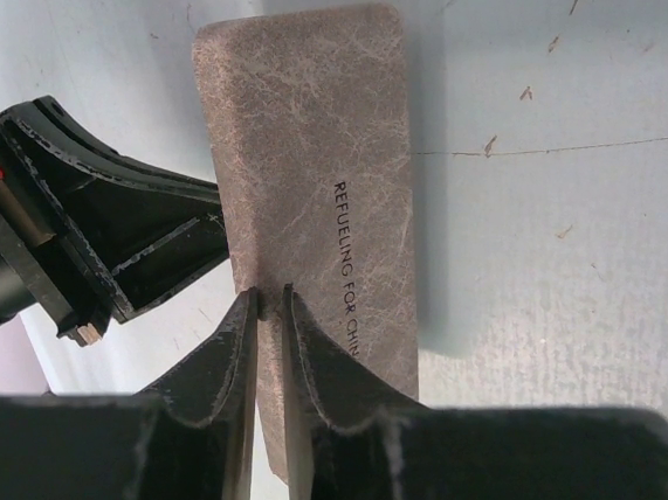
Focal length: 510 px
* **sensor-to-spot at (467, 258) distance:** 7.7 inches.
* **the spot at (55, 199) distance to camera:** 7.3 inches.
* **closest between the spot at (125, 328) and the spot at (87, 101):** The spot at (87, 101).
* **the spot at (624, 4) depth (from camera):** 5.4 inches.
* **spatial distance the spot at (467, 258) to the spot at (125, 328):** 14.2 inches.
